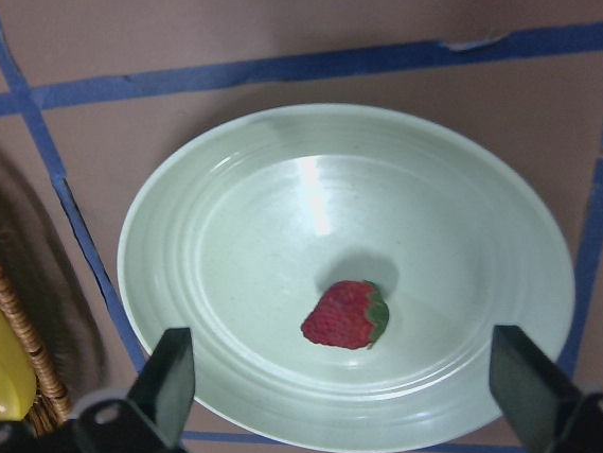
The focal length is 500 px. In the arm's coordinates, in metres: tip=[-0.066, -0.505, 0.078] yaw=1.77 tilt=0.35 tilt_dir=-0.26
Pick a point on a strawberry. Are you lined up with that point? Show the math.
Strawberry: pixel (350, 316)
Where the gripper would land: (357, 233)
Error right in the picture ≈ 0.000 m
Error up in the picture ≈ -0.030 m
Picture right, in the arm's axes = (cos(yaw), sin(yaw)) = (cos(1.77), sin(1.77)) = (-0.198, 0.980)
Picture up, in the arm's axes = (-sin(yaw), cos(yaw)) = (-0.980, -0.198)
Move = error right × picture right + error up × picture up = 0.000 × (-0.198, 0.980) + (-0.030) × (-0.980, -0.198) = (0.029, 0.006) m
Target = tip + move = (-0.066, -0.505) + (0.029, 0.006) = (-0.037, -0.499) m
Length of the move = √(0.029² + 0.006²) = 0.030 m
Lined up (within 0.02 m)? 0.030 ≥ 0.02, so no
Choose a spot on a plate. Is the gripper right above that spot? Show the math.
Plate: pixel (288, 202)
Where the gripper would land: (357, 233)
Error right in the picture ≈ -0.029 m
Error up in the picture ≈ 0.014 m
Picture right, in the arm's axes = (cos(yaw), sin(yaw)) = (cos(1.77), sin(1.77)) = (-0.198, 0.980)
Picture up, in the arm's axes = (-sin(yaw), cos(yaw)) = (-0.980, -0.198)
Move = error right × picture right + error up × picture up = -0.029 × (-0.198, 0.980) + 0.014 × (-0.980, -0.198) = (-0.008, -0.031) m
Target = tip + move = (-0.066, -0.505) + (-0.008, -0.031) = (-0.074, -0.536) m
Length of the move = √((-0.008)² + (-0.031)²) = 0.032 m
Lined up (within 0.02 m)? 0.032 ≥ 0.02, so no
